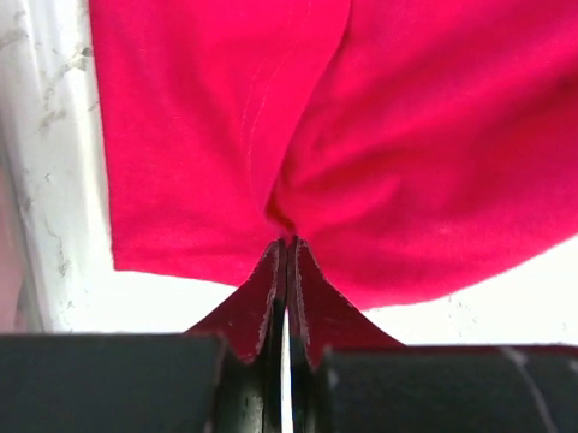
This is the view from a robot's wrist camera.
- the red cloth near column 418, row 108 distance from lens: 14.7 centimetres
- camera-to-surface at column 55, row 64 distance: 18.1 centimetres
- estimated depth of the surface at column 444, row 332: 18.7 centimetres
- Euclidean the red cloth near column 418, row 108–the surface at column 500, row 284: 7.3 centimetres
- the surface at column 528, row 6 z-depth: 13.1 centimetres
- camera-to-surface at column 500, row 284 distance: 17.2 centimetres
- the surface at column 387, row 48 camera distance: 14.4 centimetres
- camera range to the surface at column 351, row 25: 14.3 centimetres
